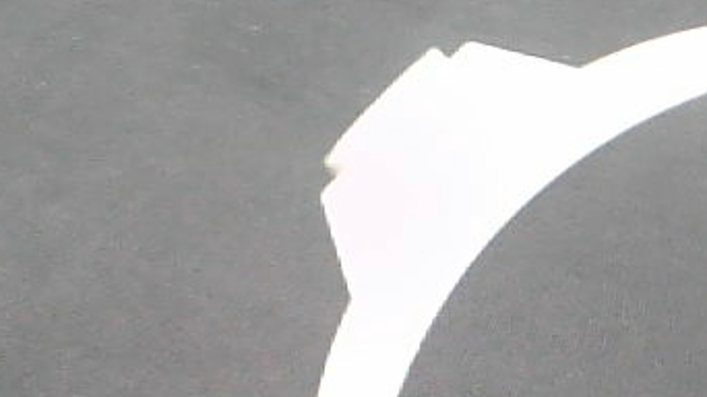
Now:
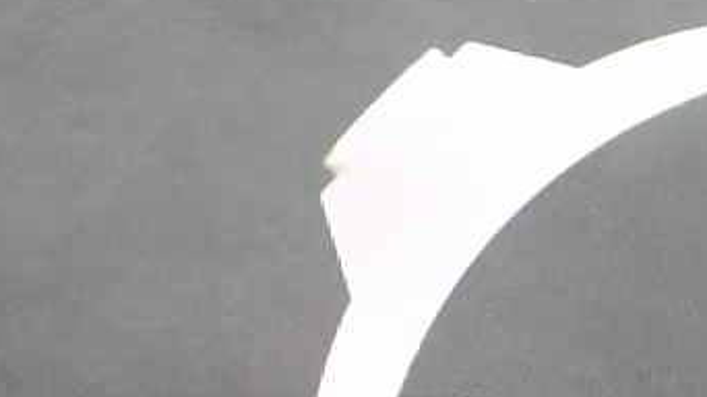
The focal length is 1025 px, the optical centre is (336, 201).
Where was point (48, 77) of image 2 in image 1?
[26, 139]
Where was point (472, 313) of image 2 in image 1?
out of view
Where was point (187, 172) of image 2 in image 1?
[168, 259]
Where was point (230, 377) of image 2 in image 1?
out of view
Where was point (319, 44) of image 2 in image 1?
[328, 104]
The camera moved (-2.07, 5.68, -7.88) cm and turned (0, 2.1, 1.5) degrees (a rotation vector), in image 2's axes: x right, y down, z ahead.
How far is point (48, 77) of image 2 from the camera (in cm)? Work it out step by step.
Same point in image 1: (26, 139)
Lens distortion: small
Corrected for the turn = (26, 139) rotated by (0, -2.1, -1.5) degrees = (-17, 147)
Disparity in y = 147 − 77 = 70 px
Pixels from centre = 147 − 201 = -54 px
Depth = (focal length × move down − pixels from centre × move ahead) ÷ disparity = (1025 × 5.68 − (-54) × (-7.88)) ÷ 70 = (5822 − 425.52) ÷ 70 = 5396.48 ÷ 70 = 77.1 cm
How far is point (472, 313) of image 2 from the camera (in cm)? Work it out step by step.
Same point in image 1: out of view, so can't triangulate
Depth ≈ 58.9 cm
